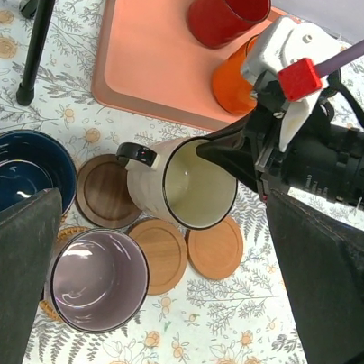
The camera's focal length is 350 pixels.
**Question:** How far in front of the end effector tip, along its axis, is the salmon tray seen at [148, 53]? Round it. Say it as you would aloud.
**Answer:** thirty-three centimetres

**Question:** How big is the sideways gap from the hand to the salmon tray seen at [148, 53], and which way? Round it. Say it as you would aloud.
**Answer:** left three centimetres

